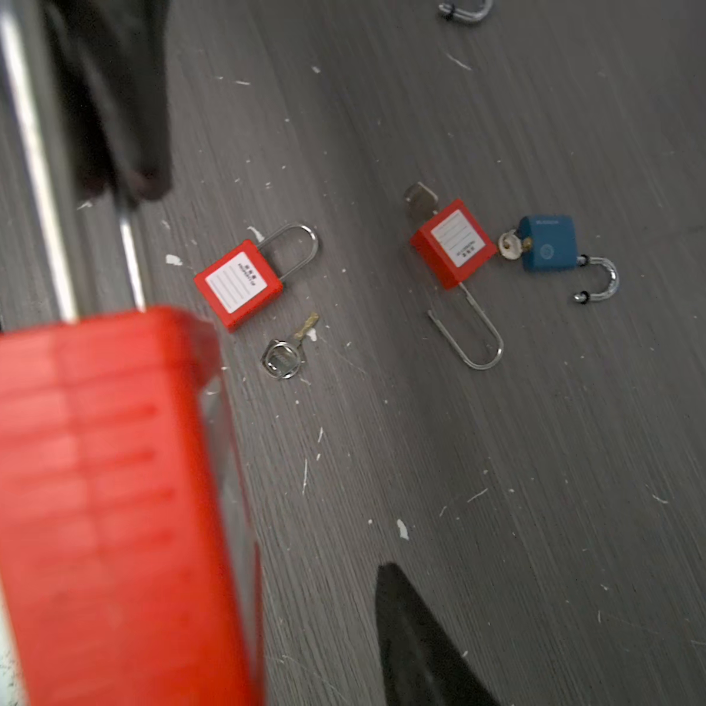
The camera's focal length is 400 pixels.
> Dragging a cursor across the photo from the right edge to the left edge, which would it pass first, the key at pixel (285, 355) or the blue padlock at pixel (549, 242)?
the blue padlock
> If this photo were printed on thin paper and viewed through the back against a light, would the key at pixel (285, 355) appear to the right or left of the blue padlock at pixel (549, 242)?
right
